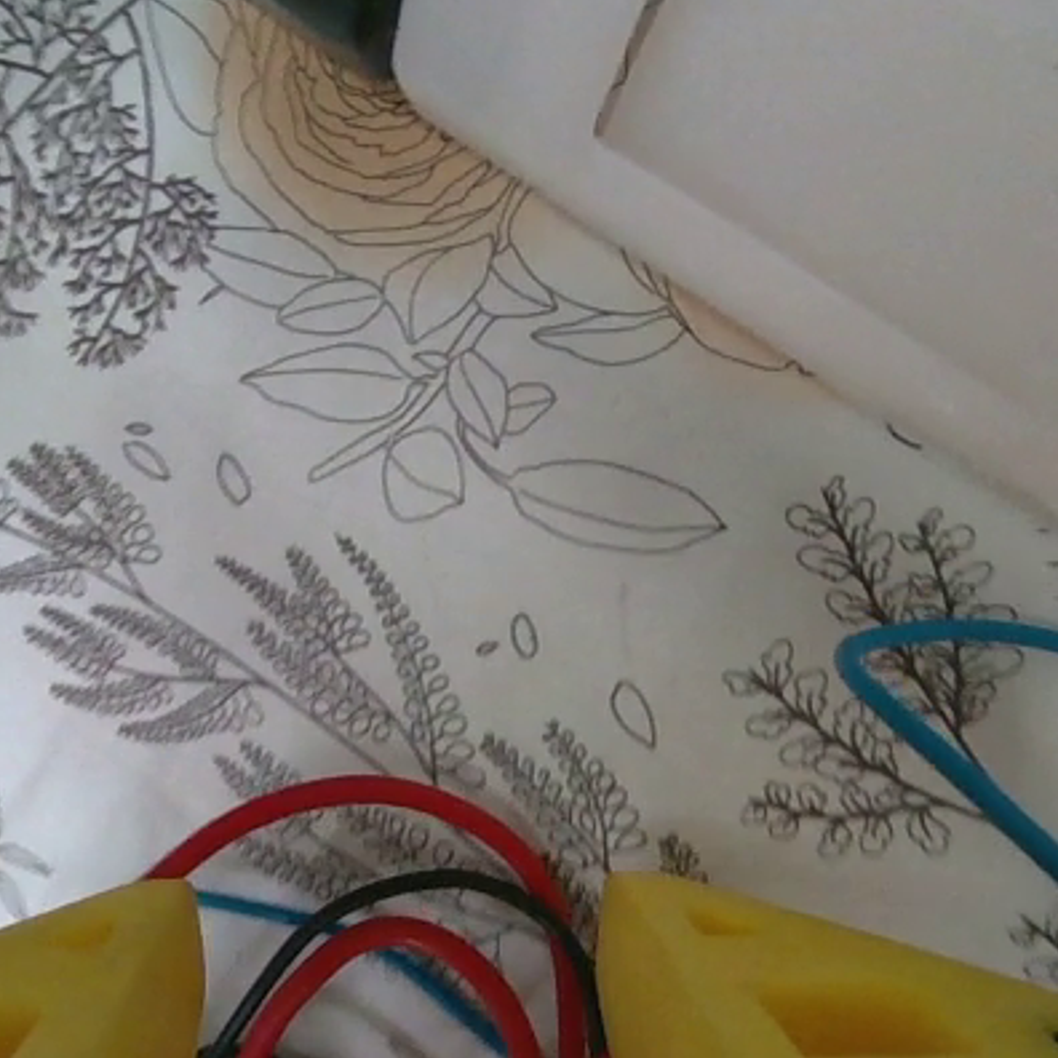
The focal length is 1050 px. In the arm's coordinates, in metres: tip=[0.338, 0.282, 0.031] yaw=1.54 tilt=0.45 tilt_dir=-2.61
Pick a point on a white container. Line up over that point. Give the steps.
White container: at (917, 126)
Going straight down, the gripper lands at: (438, 857)
Error right in the picture ≈ 0.035 m
Error up in the picture ≈ 0.059 m
Picture right, in the arm's axes = (cos(yaw), sin(yaw)) = (cos(1.54), sin(1.54)) = (0.031, 1.000)
Picture up, in the arm's axes = (-sin(yaw), cos(yaw)) = (-1.000, 0.031)
Move = error right · picture right + error up · picture up = 0.035 · (0.031, 1.000) + 0.059 · (-1.000, 0.031) = (-0.058, 0.037) m
Target = tip + move = (0.338, 0.282) + (-0.058, 0.037) = (0.280, 0.319) m
Length of the move = √((-0.058)² + 0.037²) = 0.069 m
Lined up to begin with (within 0.02 m)? 0.069 ≥ 0.02, so no
